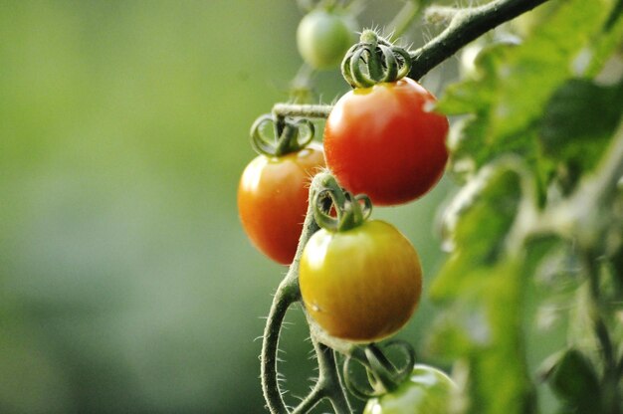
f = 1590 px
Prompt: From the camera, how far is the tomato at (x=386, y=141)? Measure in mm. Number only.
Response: 349

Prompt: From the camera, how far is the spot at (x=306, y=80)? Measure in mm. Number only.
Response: 484

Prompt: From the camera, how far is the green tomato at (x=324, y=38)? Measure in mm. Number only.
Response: 484

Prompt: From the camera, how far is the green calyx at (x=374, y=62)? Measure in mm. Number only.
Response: 352

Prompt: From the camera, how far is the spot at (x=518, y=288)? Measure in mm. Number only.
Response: 236

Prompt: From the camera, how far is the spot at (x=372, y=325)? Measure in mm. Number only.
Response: 329

